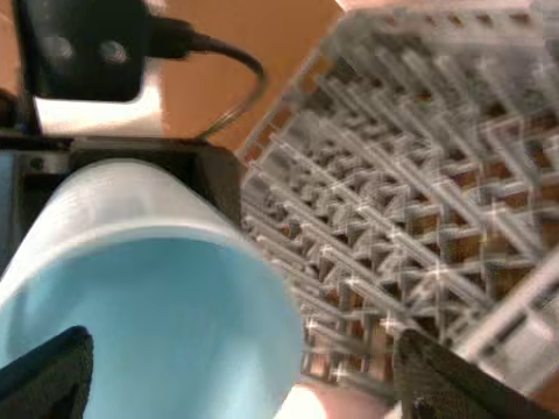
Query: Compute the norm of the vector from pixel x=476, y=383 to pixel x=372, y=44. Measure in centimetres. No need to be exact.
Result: Measured point to point, pixel x=476, y=383 and pixel x=372, y=44 are 61 cm apart.
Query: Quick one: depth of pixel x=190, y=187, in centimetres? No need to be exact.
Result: Pixel x=190, y=187 lies at roughly 17 cm from the camera.
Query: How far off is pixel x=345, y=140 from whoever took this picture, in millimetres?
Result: From the viewpoint of this photo, pixel x=345, y=140 is 564 mm away.
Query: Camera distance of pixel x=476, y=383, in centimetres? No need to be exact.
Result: The distance between the lens and pixel x=476, y=383 is 7 cm.
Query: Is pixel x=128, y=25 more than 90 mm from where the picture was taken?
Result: Yes
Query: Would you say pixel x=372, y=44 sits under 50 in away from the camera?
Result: Yes
